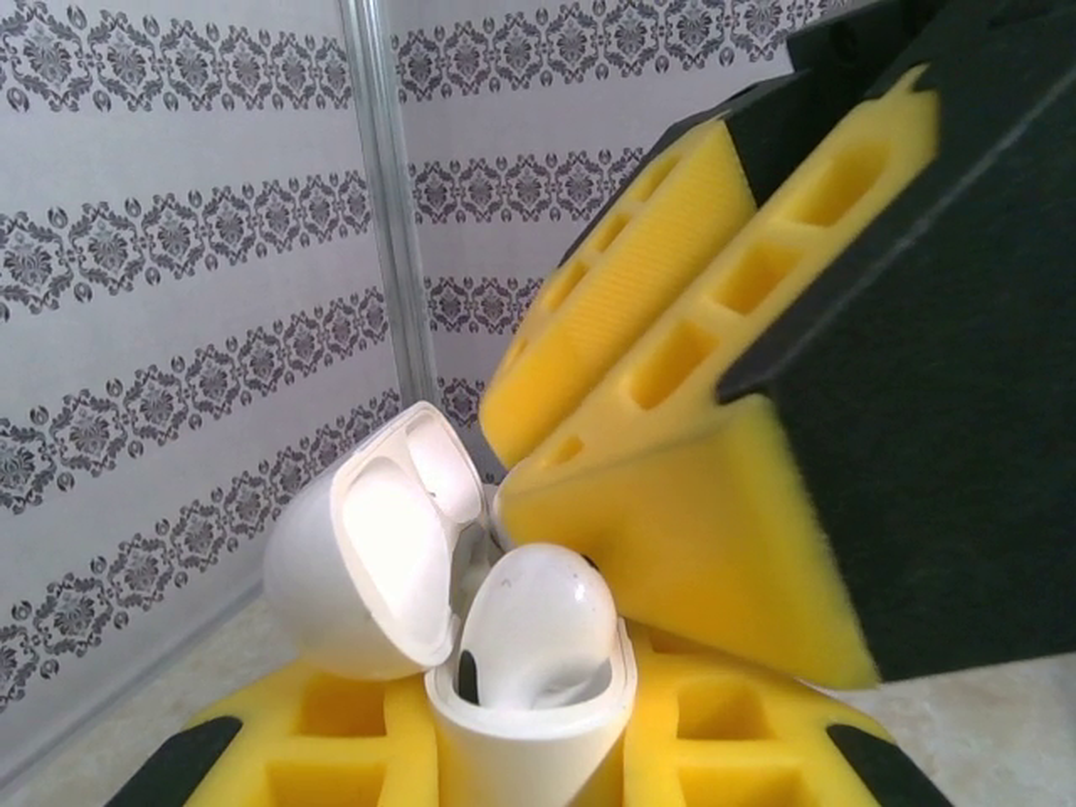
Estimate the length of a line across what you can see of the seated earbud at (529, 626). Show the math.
Physical size ~ 1.5 cm
Edges: (467, 619), (615, 638)
Apparent size = sqrt((615 - 467)**2 + (638 - 619)**2) = 149 px
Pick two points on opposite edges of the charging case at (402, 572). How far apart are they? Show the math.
Physical size ~ 2.1 cm
Edges: (325, 472), (453, 639)
Apparent size = sqrt((453 - 325)**2 + (639 - 472)**2) = 210 px
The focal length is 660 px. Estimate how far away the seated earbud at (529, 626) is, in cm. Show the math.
Distance from the camera = focal length * physical size / apparent size = 660 * 1.5 / 149 = 6.6 cm
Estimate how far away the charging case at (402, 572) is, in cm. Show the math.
Distance from the camera = focal length * physical size / apparent size = 660 * 2.1 / 210 = 6.6 cm
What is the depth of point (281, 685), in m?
0.067
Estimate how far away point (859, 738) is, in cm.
6.0
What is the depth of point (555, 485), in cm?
7.0
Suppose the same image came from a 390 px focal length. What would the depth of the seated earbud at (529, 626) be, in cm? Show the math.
Distance from the camera = focal length * physical size / apparent size = 390 * 1.5 / 149 = 3.9 cm
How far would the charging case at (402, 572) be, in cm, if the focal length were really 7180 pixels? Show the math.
Distance from the camera = focal length * physical size / apparent size = 7180 * 2.1 / 210 = 71.8 cm
